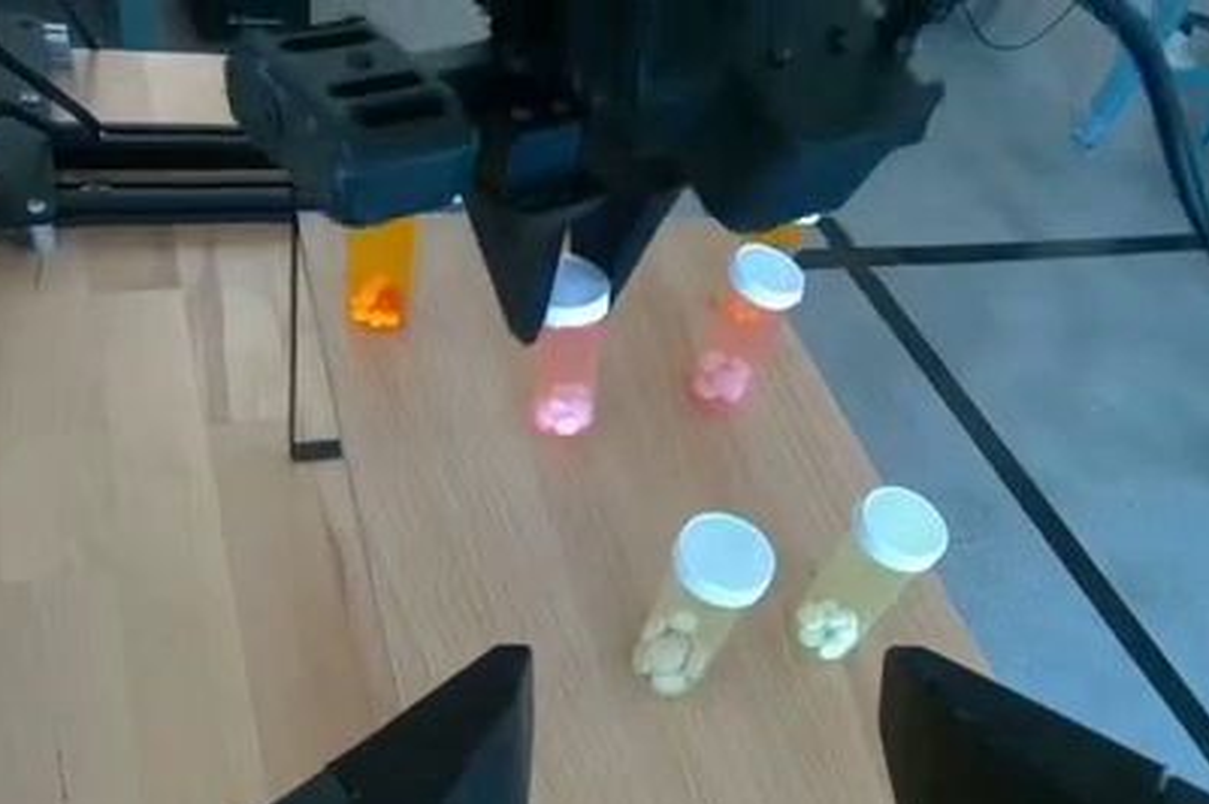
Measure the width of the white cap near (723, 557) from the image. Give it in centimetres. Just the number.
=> 3
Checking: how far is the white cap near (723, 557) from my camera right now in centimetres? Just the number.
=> 26
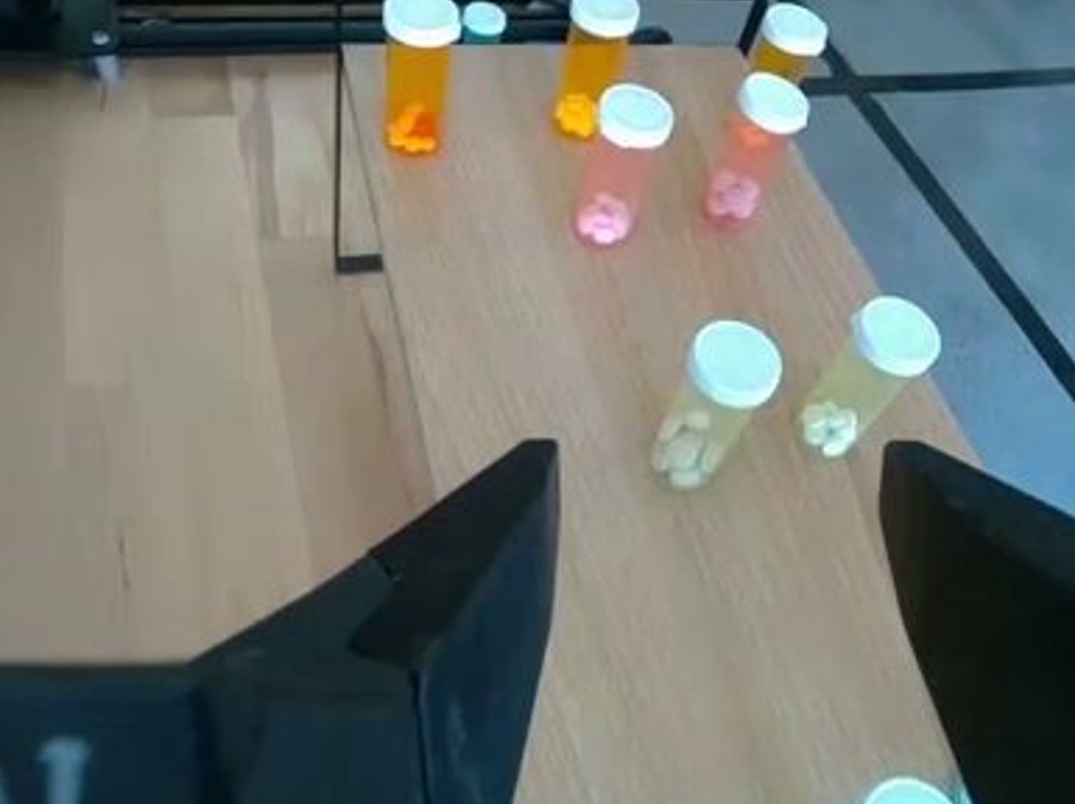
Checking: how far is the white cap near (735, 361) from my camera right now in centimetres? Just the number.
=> 26
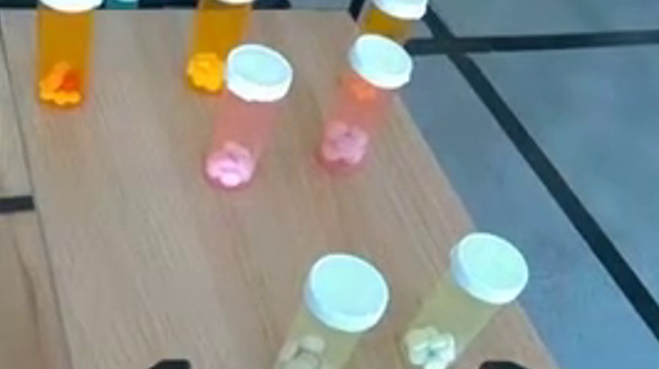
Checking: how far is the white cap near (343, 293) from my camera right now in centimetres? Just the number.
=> 26
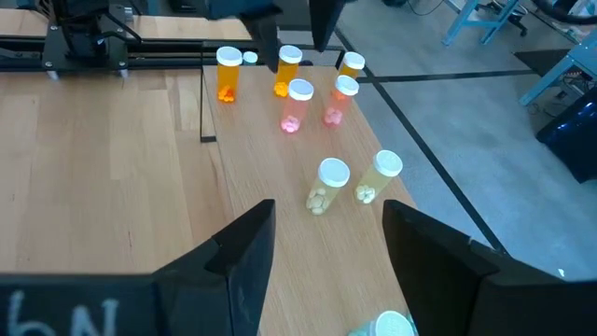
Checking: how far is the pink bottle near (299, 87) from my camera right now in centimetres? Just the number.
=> 32
